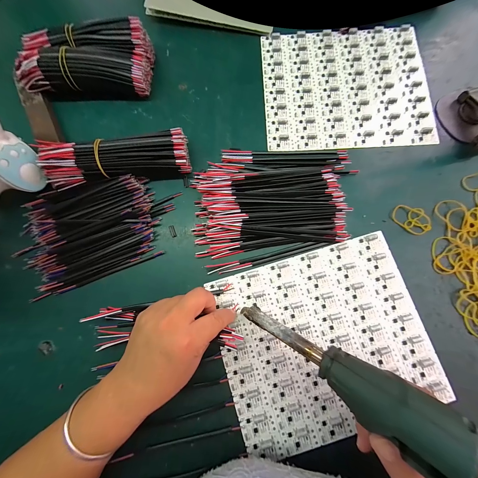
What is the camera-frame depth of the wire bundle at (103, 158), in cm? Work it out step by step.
Edges: (38, 165), (188, 152)
Actual span across the view ≈ 19.7 cm
Apparent span = √((188 − 38)² + (165 − 152)²) = 151 px
Focal length ≈ 210 px
Depth = focal length × actual span ÷ apparent span = 210 × 19.7 ÷ 151 = 27.4 cm
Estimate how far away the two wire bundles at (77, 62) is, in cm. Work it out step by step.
Edges: (15, 60), (155, 60)
Actual span across the view ≈ 20.2 cm
Apparent span = 155 − 15 = 140 px
Depth = focal length × actual span ÷ apparent span = 210 × 20.2 ÷ 140 = 30.3 cm
